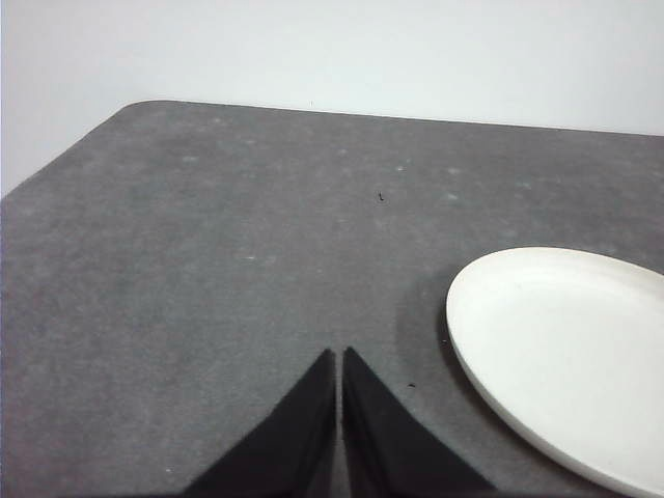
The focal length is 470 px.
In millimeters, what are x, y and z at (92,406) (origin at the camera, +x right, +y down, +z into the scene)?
(-127, 80, 243)

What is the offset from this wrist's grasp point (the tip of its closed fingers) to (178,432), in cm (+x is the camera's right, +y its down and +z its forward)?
(-8.1, 6.1, 11.2)

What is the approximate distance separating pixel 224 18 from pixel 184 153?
22.6 cm

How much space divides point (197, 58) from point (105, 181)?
11.21 inches

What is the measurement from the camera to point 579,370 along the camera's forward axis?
0.958 feet

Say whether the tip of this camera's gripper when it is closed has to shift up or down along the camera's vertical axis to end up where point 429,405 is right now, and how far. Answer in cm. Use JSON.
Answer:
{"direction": "down", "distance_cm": 5.7}

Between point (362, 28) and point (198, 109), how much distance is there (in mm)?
254

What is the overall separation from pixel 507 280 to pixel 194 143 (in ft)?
1.29

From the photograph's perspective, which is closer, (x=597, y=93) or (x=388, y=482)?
(x=388, y=482)

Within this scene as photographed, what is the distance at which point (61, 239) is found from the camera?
0.37 m

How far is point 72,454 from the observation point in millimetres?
220

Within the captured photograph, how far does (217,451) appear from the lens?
0.747 ft

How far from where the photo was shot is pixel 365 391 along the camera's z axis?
0.10m

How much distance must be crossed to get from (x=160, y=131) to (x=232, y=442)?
46.1cm

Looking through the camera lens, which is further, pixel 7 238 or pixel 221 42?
pixel 221 42

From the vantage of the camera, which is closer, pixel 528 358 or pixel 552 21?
pixel 528 358

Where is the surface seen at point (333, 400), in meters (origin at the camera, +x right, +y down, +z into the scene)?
(-0.001, 0.035, 0.108)

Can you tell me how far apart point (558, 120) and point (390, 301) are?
54.3 cm

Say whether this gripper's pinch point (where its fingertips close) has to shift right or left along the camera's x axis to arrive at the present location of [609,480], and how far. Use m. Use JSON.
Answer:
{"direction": "right", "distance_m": 0.119}

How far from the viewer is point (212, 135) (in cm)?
58.9

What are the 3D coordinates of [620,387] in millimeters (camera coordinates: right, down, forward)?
(168, 82, 283)

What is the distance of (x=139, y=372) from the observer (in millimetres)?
264

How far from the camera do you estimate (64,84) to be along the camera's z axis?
66.5 centimetres

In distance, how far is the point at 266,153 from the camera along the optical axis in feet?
1.82

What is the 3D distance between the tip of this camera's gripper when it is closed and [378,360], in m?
0.17

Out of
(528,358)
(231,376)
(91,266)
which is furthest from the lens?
(91,266)

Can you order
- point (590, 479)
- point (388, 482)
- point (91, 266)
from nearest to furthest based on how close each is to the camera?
point (388, 482) → point (590, 479) → point (91, 266)
